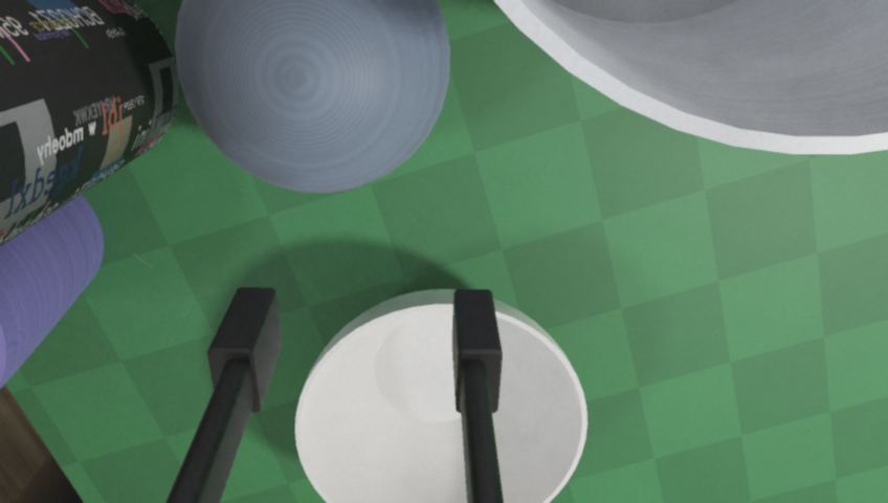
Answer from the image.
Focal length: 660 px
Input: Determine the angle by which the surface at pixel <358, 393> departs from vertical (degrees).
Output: 46
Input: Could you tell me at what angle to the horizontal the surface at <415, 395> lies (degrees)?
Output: 0
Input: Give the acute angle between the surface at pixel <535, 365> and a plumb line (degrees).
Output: 39
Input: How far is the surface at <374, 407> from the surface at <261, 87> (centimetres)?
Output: 13.6
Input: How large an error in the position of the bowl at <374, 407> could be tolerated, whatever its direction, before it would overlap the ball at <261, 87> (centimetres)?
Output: 3.7
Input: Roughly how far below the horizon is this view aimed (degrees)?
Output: 67
